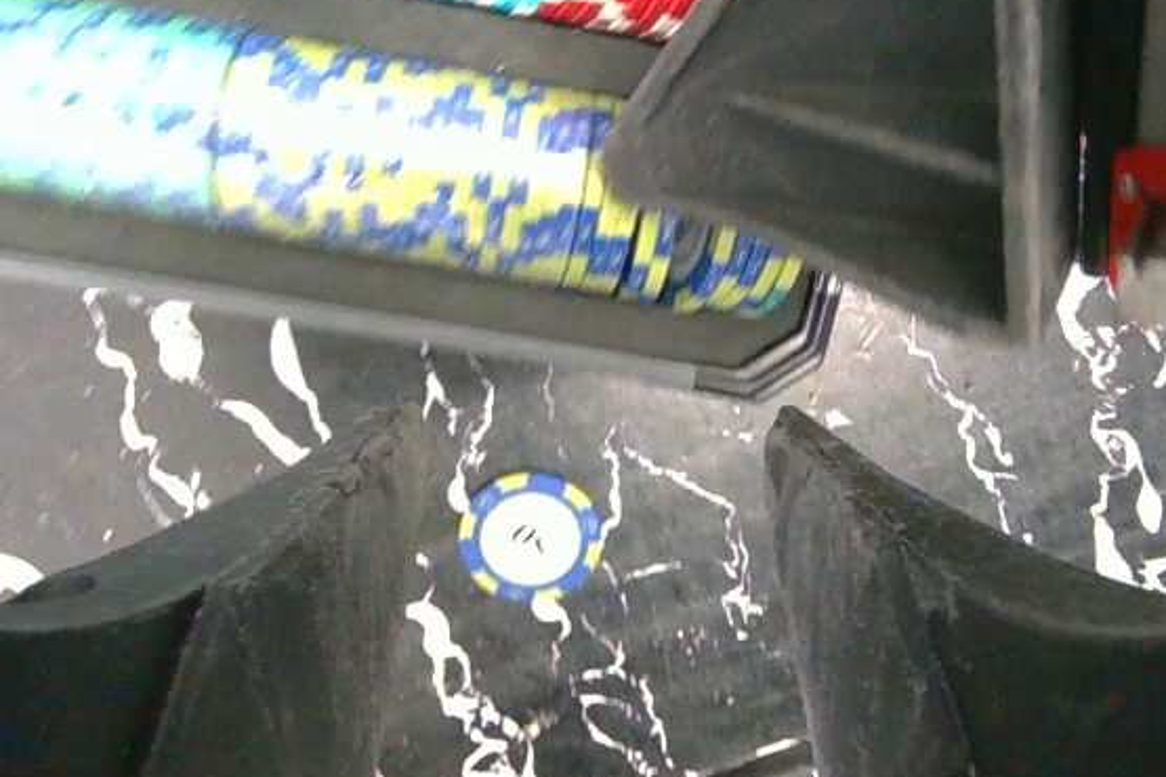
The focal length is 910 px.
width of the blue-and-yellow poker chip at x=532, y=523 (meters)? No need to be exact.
Looks like 0.04 m.
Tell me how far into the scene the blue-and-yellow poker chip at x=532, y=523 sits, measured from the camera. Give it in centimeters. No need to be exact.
Around 25 cm.
